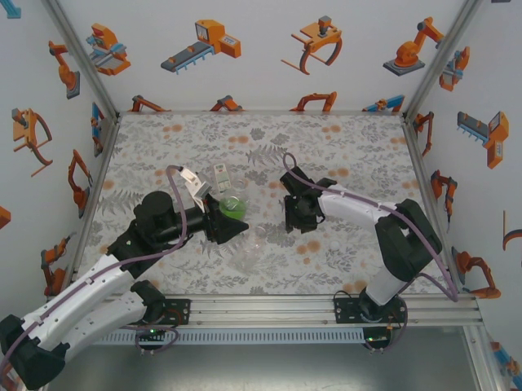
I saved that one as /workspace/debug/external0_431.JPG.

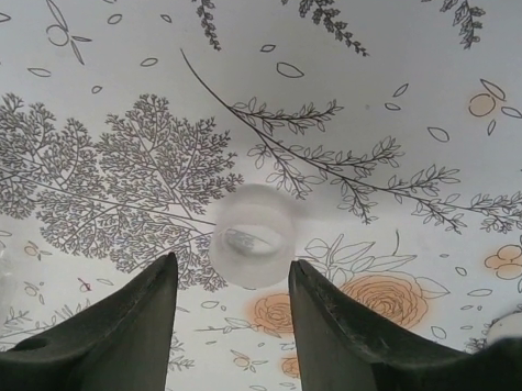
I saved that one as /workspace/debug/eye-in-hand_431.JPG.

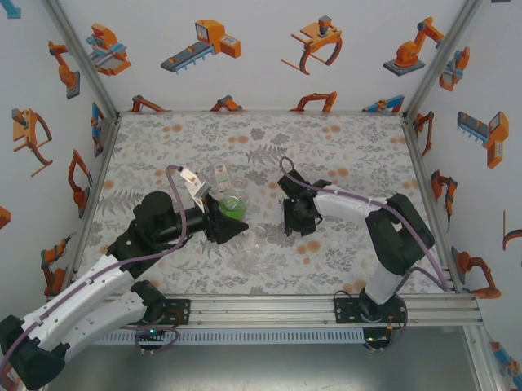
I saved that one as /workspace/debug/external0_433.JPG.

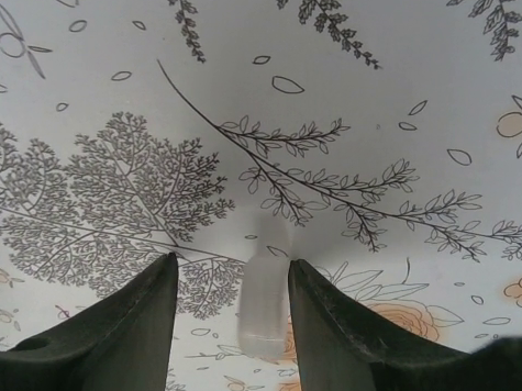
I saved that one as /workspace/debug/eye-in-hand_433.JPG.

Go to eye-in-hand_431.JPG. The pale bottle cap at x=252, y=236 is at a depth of 17.1 centimeters.
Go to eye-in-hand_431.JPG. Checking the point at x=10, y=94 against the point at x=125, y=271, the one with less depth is the point at x=10, y=94.
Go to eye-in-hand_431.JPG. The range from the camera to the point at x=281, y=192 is 15.8 centimeters.
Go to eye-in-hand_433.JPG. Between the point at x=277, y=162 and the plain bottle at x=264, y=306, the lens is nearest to the point at x=277, y=162.
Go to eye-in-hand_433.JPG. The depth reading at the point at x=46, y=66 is 11.4 centimeters.
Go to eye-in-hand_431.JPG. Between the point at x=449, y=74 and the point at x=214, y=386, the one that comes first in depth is the point at x=449, y=74.
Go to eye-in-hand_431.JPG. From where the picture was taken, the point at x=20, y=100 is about 14.6 centimeters away.
